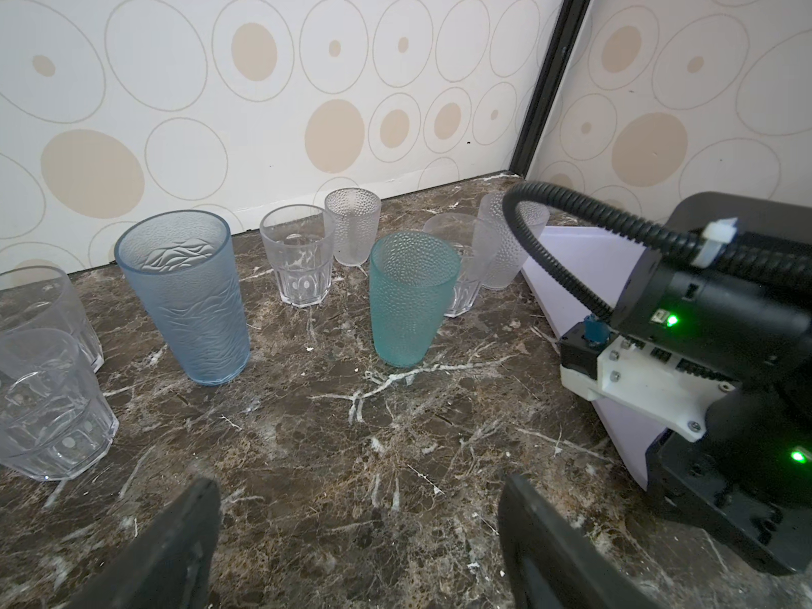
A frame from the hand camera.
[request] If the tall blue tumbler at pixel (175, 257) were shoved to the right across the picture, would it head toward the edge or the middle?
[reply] the middle
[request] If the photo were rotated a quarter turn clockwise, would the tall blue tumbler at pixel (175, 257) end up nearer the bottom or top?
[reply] top
